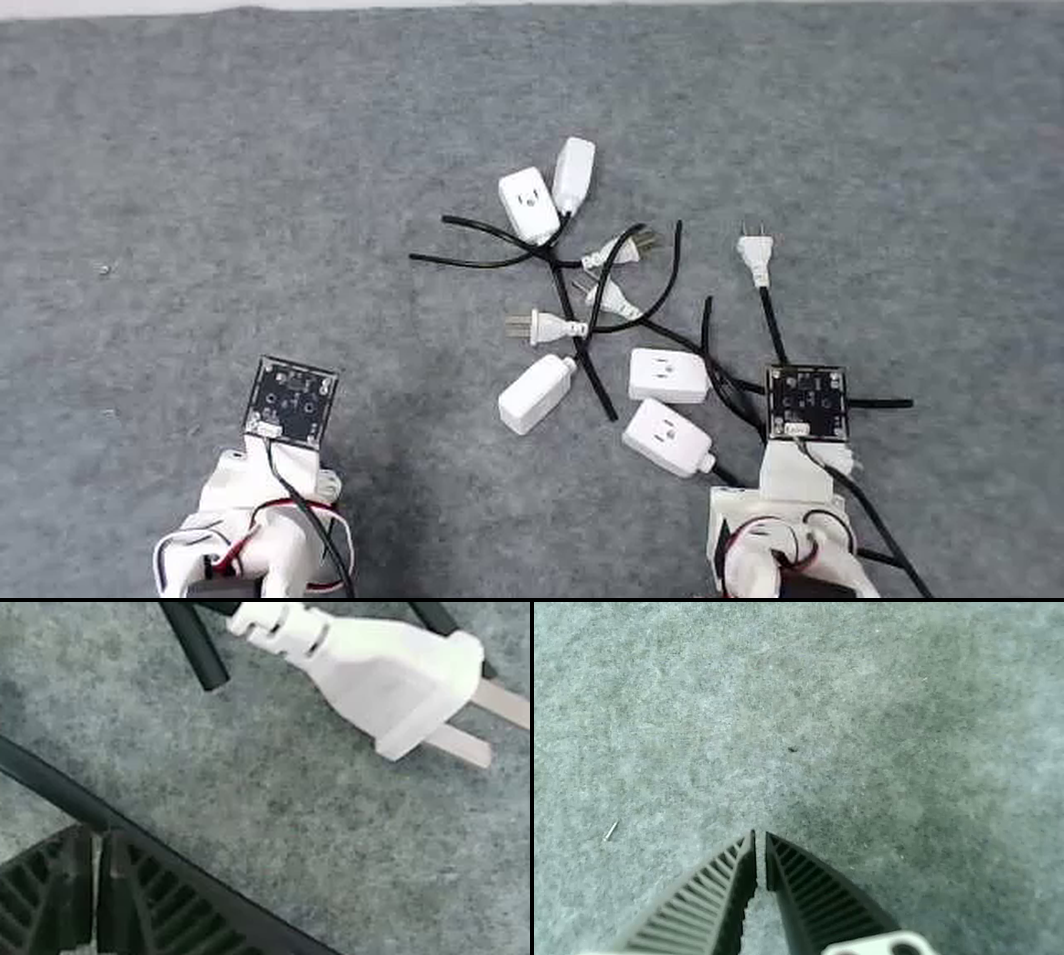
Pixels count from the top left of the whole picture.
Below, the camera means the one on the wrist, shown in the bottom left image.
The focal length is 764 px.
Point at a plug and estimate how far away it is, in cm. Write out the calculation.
Position in the image: (393, 682)
Edge pixels: (368, 734), (394, 622)
Span in pixels = sqrt((394 - 368)^2 + (734 - 622)^2) = 115 px
Real span ≈ 2.0 cm
Depth = focal length * real span / span in pixels = 764 * 2.0 / 115 = 13.3 cm
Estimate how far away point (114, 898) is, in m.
0.114
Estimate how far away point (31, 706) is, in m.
0.137
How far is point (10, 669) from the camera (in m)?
0.138
